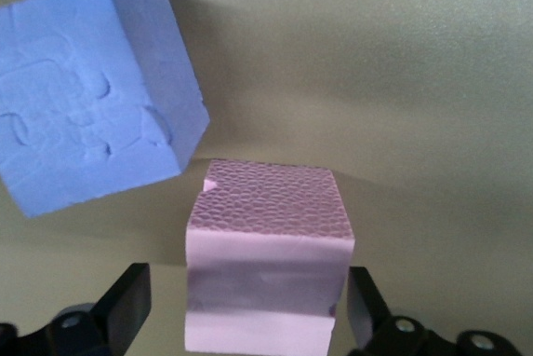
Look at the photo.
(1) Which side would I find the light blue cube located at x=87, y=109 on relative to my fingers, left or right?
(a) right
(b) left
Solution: (b)
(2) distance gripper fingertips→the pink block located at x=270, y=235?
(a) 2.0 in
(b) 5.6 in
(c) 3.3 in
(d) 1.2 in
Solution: (a)
